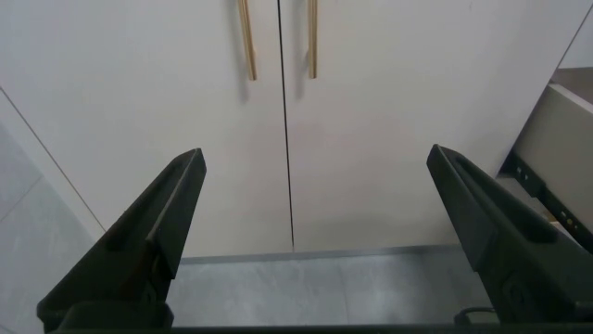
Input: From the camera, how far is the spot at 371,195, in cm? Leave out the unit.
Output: 57.1
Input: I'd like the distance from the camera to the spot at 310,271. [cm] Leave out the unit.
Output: 77.5
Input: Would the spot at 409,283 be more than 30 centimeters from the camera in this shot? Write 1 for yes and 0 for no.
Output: 1
